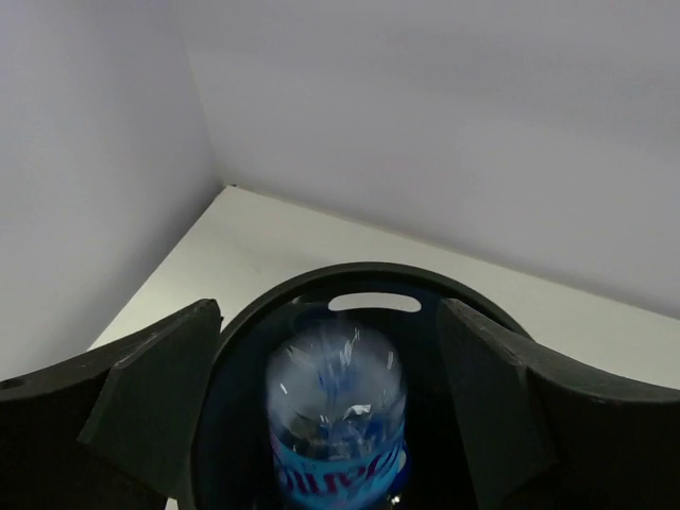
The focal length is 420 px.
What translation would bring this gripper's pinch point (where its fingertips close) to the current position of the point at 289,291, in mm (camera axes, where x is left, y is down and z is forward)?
(26, 2, 95)

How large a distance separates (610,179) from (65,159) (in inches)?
22.24

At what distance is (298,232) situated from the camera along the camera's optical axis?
0.604 metres

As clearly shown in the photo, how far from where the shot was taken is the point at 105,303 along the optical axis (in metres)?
0.537

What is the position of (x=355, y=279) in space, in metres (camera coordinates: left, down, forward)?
(-0.008, 0.012, 0.263)

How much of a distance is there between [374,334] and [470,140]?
28.4 centimetres

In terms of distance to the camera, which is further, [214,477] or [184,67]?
[184,67]

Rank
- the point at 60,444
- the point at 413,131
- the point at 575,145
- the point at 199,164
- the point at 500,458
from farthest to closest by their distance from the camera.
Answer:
1. the point at 199,164
2. the point at 413,131
3. the point at 575,145
4. the point at 500,458
5. the point at 60,444

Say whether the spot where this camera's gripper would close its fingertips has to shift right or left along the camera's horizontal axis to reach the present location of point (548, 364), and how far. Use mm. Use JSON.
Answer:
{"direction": "right", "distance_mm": 48}

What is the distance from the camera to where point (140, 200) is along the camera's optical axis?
0.537 metres

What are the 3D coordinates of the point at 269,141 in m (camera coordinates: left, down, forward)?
(0.103, -0.167, 0.582)

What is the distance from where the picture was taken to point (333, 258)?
1.884 feet

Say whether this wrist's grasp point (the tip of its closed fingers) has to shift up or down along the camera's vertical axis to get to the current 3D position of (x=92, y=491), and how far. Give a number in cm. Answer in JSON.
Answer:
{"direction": "down", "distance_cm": 2.7}

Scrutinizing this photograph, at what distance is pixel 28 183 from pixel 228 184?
31.5 centimetres

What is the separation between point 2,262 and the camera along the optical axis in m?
0.398

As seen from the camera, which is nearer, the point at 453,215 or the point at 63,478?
the point at 63,478

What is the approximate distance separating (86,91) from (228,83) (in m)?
0.171

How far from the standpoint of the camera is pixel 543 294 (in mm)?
536

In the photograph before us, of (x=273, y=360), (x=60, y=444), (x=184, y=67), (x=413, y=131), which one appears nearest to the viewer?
(x=60, y=444)

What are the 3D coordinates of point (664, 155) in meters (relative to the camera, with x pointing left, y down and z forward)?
(-0.307, -0.101, 0.392)

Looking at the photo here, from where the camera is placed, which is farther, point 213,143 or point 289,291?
point 213,143

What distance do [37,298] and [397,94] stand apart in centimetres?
45.0

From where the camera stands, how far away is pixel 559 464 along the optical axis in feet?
0.219

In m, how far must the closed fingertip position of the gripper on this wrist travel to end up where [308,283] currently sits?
0.102

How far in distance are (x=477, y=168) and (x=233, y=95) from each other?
32.8cm

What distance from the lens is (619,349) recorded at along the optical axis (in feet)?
1.605

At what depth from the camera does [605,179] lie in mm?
431
